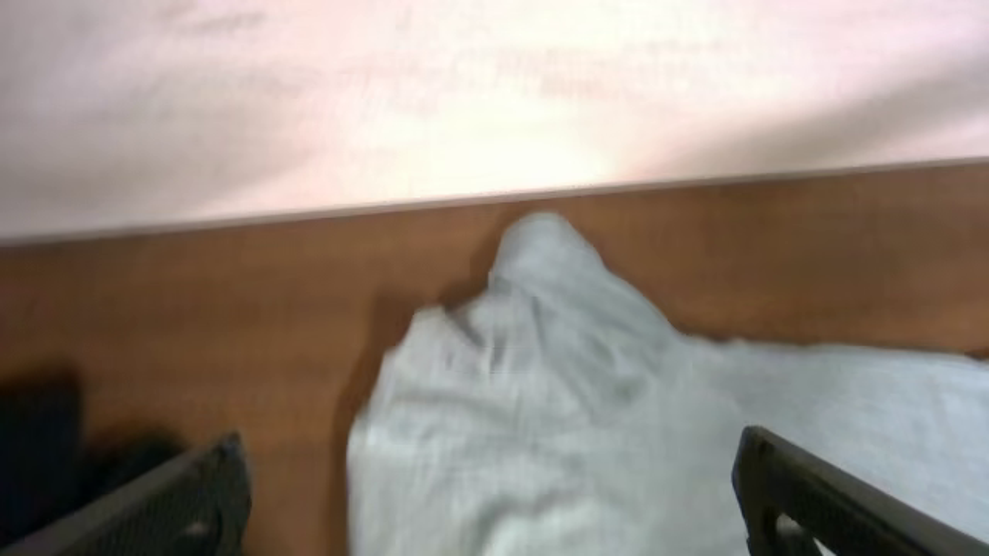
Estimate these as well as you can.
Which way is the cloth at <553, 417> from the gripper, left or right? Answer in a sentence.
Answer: To line up with the cloth at <553, 417>, the gripper must shift right.
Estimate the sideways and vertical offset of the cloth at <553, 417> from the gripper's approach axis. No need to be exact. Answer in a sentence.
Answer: In the gripper's own frame, pointing the fingers straight at the cloth at <553, 417> calls for a shift of 0.04 m to the right and 0.15 m down.
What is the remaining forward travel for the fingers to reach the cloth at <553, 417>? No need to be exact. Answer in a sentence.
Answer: Projected onto the approach axis, the distance from the fingertips to the cloth at <553, 417> comes to 0.18 m.
